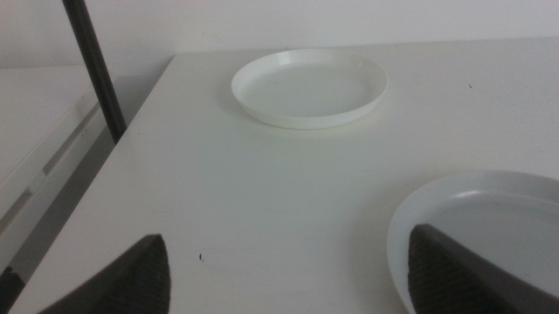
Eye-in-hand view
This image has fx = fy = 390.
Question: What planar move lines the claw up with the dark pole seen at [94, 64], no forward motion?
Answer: 0.187 m left, then 0.010 m up

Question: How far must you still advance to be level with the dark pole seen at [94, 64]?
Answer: 0.304 m

